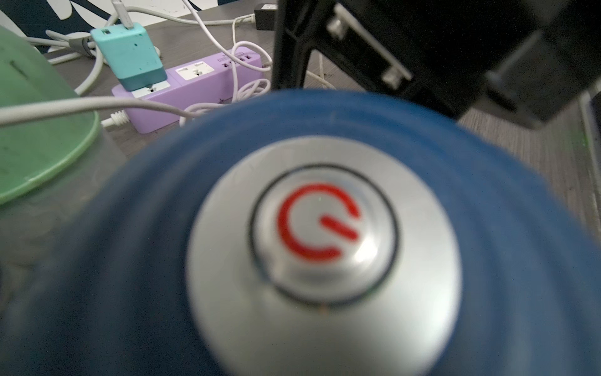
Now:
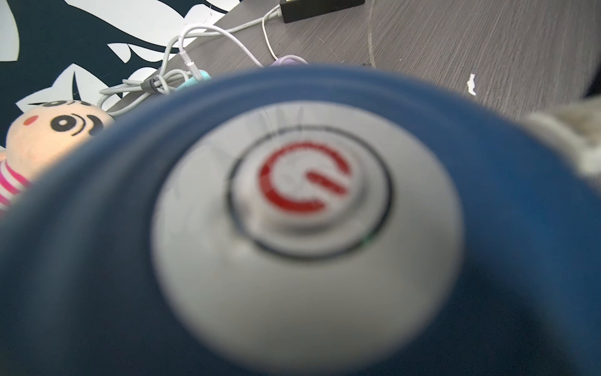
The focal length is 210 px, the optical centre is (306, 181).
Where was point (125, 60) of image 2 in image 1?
[62, 17]
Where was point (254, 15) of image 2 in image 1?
[227, 17]
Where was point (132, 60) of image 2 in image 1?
[71, 19]
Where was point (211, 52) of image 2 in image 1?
[172, 36]
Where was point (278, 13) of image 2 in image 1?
[252, 19]
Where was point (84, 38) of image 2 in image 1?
out of view
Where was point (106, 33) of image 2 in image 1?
out of view
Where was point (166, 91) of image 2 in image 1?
[101, 55]
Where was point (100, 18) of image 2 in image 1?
out of view
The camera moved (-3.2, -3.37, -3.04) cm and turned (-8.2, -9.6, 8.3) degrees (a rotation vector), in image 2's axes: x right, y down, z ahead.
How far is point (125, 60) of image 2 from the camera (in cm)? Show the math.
Same point in image 1: (62, 17)
Lens distortion: small, but non-square pixels can throw off triangulation
Depth by eye ≈ 43.4 cm
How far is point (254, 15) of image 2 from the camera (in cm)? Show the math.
Same point in image 1: (227, 17)
Lens distortion: small, but non-square pixels can throw off triangulation
Depth by eye ≈ 48.1 cm
